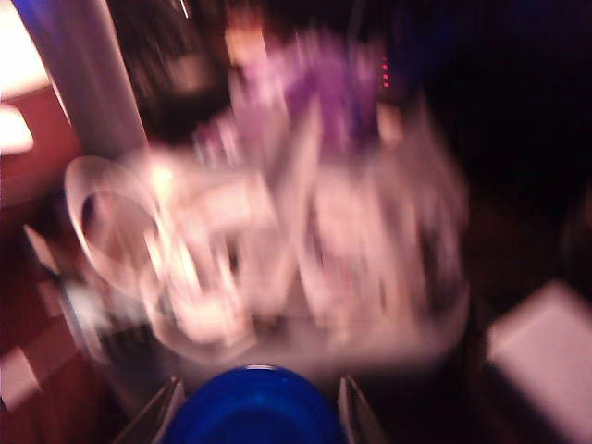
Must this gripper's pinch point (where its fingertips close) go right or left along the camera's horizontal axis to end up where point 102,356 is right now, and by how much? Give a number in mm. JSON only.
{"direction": "left", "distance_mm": 93}

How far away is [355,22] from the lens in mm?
514

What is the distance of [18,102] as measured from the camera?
1.772 feet

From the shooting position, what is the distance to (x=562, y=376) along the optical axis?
270mm

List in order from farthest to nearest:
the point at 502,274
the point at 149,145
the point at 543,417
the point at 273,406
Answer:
the point at 149,145 → the point at 502,274 → the point at 543,417 → the point at 273,406

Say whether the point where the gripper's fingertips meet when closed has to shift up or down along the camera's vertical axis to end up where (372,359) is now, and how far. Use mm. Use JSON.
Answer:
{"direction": "down", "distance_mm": 41}

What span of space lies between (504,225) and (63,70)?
1.363ft

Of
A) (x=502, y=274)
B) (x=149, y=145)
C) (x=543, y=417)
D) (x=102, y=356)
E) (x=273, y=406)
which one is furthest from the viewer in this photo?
(x=149, y=145)

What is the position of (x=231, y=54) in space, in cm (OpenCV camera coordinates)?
(-9.8, -23.4, 59.4)

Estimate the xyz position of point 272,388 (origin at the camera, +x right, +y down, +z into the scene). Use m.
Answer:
(-0.006, 0.035, 0.088)

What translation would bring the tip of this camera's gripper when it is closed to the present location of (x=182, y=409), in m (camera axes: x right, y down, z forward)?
(-0.015, 0.001, -0.011)

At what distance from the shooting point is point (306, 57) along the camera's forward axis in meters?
0.417

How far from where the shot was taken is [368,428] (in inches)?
3.20

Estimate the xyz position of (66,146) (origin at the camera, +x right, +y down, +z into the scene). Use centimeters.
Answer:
(-26.5, -8.4, 47.7)

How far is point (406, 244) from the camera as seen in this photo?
0.269 metres

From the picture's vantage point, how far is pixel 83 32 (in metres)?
0.343

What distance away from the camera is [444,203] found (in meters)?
0.250

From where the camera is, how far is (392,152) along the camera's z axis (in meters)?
0.292

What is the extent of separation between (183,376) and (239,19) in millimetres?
605

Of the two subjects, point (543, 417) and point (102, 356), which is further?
point (543, 417)

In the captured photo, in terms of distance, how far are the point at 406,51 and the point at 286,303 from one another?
1.371 feet

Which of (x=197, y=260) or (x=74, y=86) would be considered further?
(x=74, y=86)

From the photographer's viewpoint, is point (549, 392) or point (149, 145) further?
point (149, 145)

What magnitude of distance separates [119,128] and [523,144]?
1.383ft

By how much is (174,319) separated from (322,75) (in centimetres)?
27.8

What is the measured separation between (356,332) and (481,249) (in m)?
0.193

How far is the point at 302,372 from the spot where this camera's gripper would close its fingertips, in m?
0.151
